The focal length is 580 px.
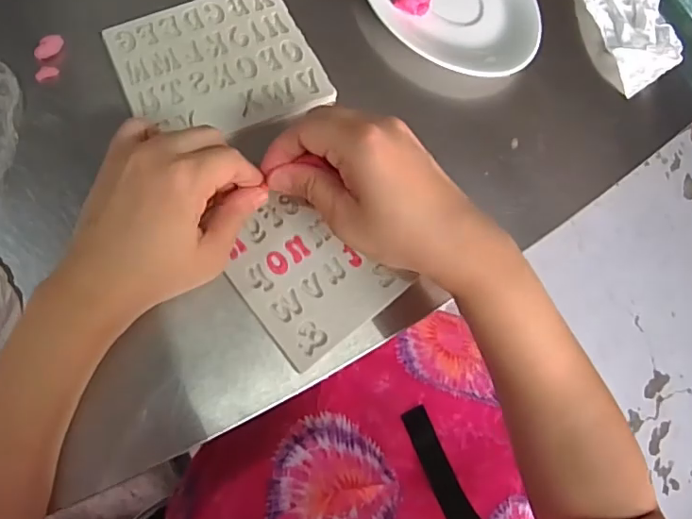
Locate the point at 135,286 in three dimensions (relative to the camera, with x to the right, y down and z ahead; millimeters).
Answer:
(-97, 13, 256)

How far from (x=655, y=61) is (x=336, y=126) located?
361 millimetres

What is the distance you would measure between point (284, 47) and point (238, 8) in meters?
0.044

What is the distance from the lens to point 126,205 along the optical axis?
0.253 m

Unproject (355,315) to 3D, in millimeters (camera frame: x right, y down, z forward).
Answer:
(6, 33, 343)

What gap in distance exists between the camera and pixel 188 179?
0.255m

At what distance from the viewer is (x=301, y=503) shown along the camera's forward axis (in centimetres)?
40.8

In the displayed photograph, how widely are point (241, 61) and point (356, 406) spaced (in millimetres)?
313

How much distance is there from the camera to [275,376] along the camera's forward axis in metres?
0.326

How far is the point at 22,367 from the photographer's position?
0.780ft

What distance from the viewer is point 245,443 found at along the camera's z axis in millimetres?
447

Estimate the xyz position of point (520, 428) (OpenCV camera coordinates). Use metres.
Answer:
(0.099, 0.091, 0.301)

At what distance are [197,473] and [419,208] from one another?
305 millimetres

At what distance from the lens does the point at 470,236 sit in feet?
0.921

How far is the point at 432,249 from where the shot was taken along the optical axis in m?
0.278

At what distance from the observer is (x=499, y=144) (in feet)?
1.327
